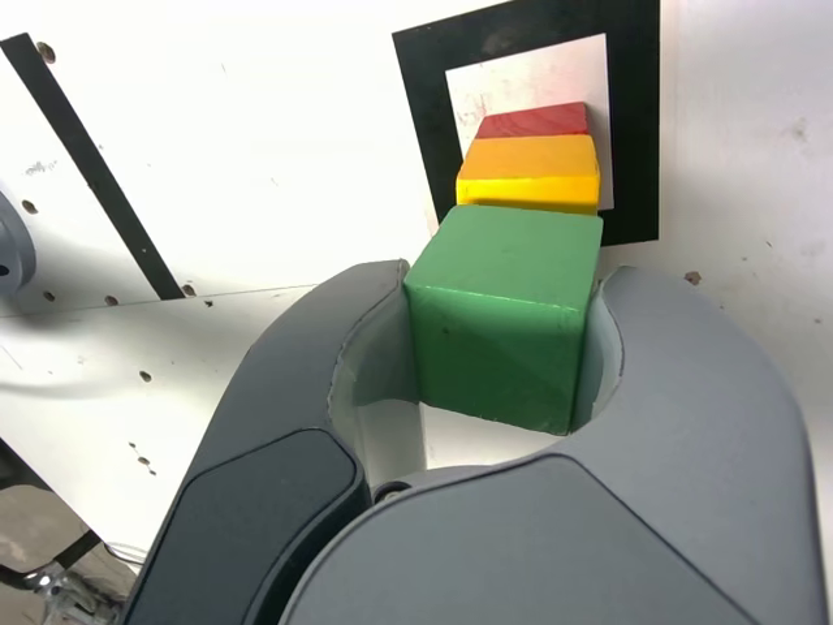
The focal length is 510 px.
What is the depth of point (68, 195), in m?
0.287
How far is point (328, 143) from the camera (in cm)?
23.4
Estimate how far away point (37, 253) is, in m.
0.320
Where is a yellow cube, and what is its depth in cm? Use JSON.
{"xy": [530, 175], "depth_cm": 14.3}
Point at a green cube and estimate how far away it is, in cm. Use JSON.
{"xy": [505, 319], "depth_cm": 10.4}
